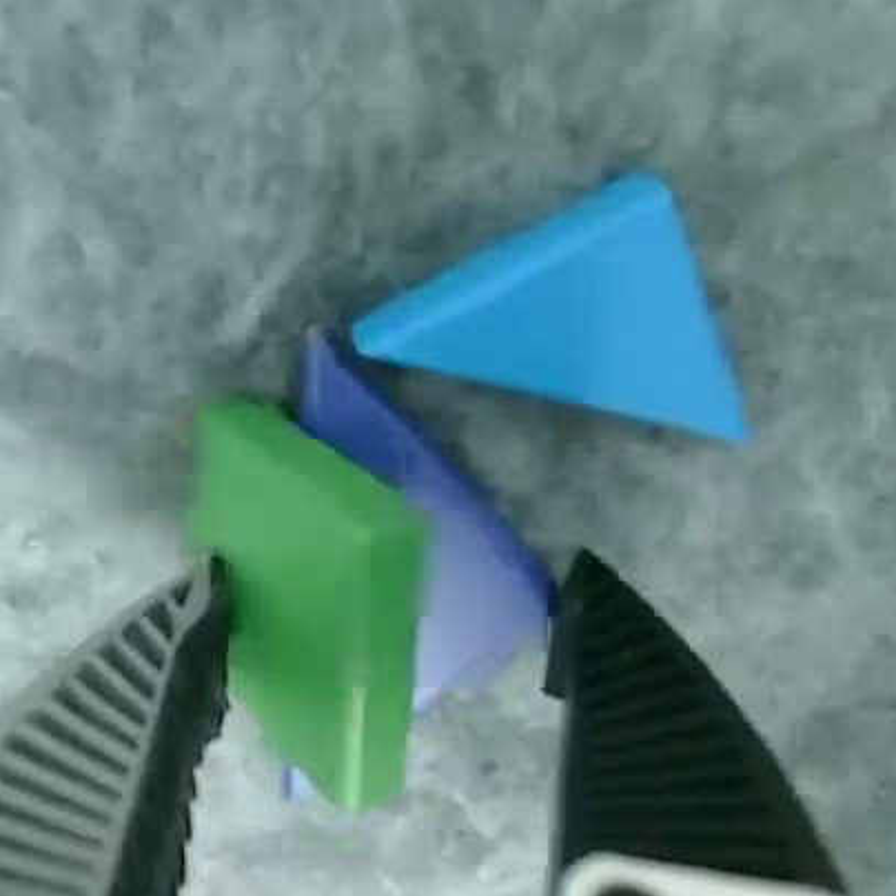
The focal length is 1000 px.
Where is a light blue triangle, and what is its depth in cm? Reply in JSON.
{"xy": [588, 313], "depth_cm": 10.8}
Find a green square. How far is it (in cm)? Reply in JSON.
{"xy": [318, 540], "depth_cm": 10.3}
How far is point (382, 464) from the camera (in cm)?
11.7
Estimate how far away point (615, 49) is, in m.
0.101
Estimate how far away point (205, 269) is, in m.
0.111
